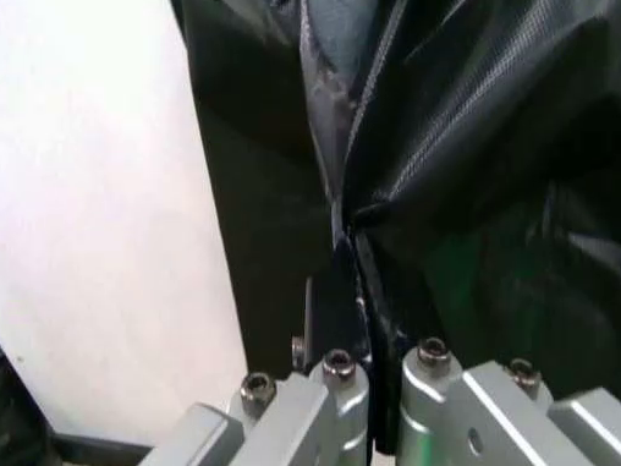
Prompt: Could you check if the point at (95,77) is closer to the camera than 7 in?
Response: no

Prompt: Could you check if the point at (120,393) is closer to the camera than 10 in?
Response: no

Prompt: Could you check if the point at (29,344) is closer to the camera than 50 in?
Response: yes

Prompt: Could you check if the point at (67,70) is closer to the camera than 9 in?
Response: no

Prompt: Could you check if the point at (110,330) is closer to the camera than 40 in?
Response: yes

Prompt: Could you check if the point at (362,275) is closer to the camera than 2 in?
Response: no

